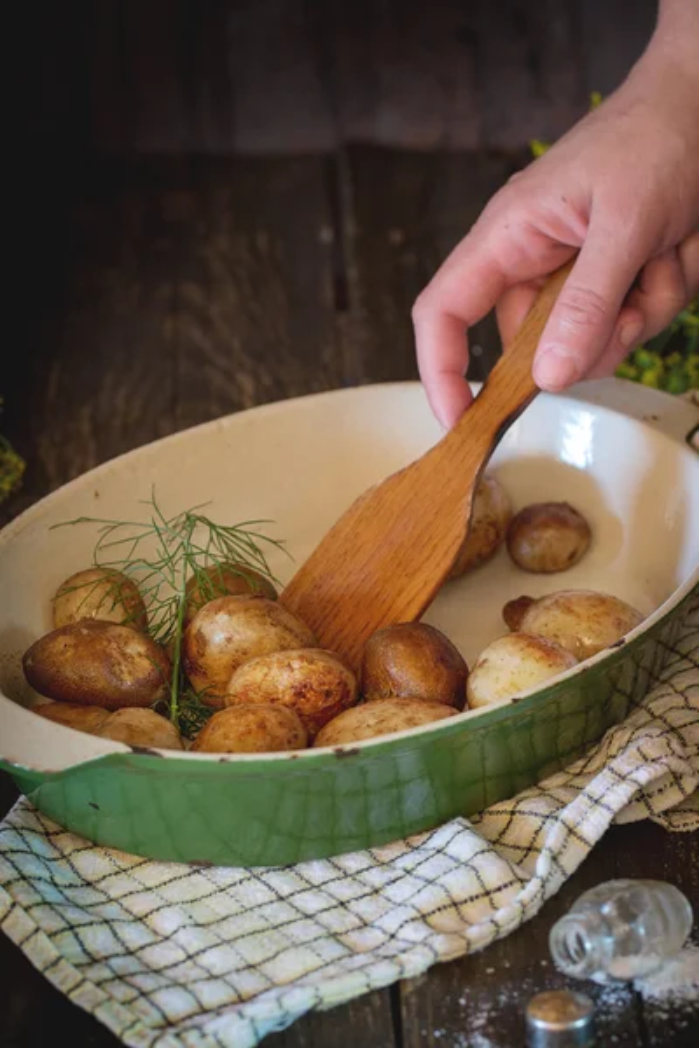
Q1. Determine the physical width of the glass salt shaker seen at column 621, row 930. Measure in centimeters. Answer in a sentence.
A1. The breadth of the glass salt shaker seen at column 621, row 930 is about 3.2 cm.

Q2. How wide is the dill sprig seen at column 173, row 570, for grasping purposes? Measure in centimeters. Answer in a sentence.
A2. To fit around the dill sprig seen at column 173, row 570, the fingers should spread 7.8 cm.

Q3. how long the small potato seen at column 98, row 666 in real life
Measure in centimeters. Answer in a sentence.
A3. The longest visible dimension of the small potato seen at column 98, row 666 is 5.3 cm.

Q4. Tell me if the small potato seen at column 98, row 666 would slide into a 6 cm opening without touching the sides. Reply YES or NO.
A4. YES.

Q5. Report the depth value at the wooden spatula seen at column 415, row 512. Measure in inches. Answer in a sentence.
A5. The wooden spatula seen at column 415, row 512 appears at a camera distance of 35.7 in.

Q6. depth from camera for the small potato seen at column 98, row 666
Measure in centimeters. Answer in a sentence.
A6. From the viewpoint of this photo, the small potato seen at column 98, row 666 is 83.7 cm away.

